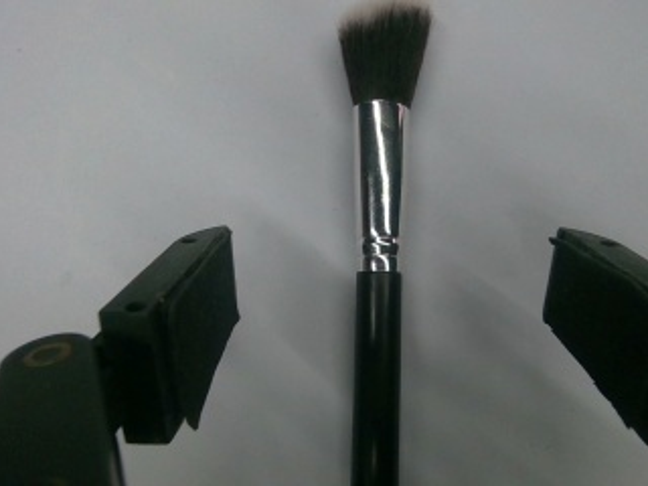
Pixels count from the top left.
Relative to the camera, point <418, 286> sits at a depth of 12 cm.
Point <410, 181> lies at roughly 13 cm from the camera.
Going straight from point <480, 464> to point <144, 231> covers 11 cm.
Between point <480, 464> and point <122, 169>, the one closer to the camera is point <480, 464>.
Point <144, 231> has a depth from the camera of 13 cm.
In this image, the depth of point <280, 385> is roughly 12 cm.
Between point <418, 286> and point <355, 379>, the distance is 3 cm.
